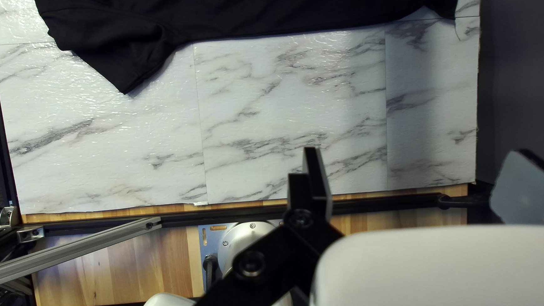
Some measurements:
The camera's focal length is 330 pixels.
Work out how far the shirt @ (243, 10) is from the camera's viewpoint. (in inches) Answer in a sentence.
The shirt @ (243, 10) sits 19.8 in from the camera.
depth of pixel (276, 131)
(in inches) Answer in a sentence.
The distance from the camera to pixel (276, 131) comes out to 21.3 in.
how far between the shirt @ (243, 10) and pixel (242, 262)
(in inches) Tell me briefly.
Straight-line distance, the shirt @ (243, 10) to pixel (242, 262): 19.0 in.
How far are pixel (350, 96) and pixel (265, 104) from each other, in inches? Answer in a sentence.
The distance separating pixel (350, 96) and pixel (265, 104) is roughly 5.4 in.
